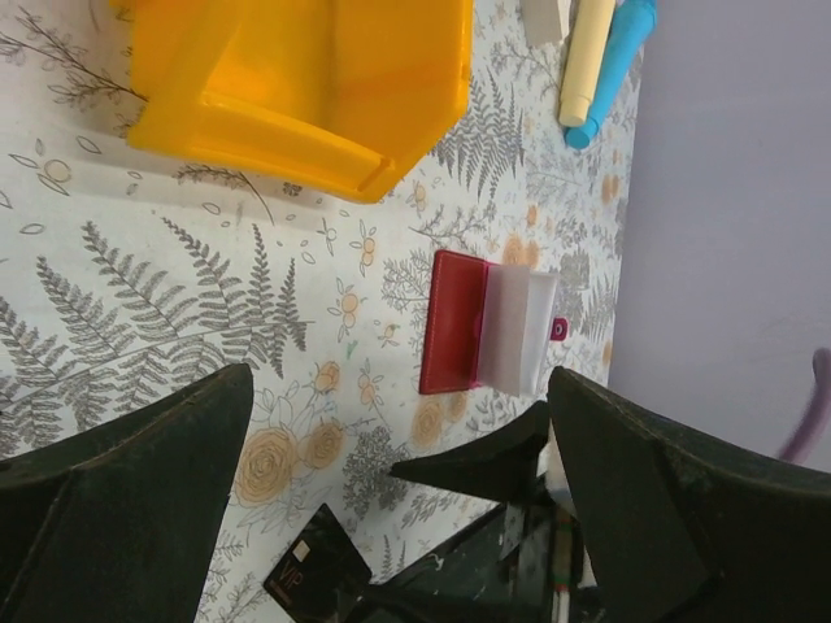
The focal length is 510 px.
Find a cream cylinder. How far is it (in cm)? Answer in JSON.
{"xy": [590, 35], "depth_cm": 48.8}
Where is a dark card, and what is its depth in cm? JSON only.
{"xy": [321, 576], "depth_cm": 30.0}
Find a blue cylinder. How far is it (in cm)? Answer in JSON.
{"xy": [630, 38], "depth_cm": 55.9}
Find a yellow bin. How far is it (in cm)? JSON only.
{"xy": [330, 96], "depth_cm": 25.8}
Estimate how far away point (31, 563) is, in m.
0.062
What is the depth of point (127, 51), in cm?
18.4
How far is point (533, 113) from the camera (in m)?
0.461
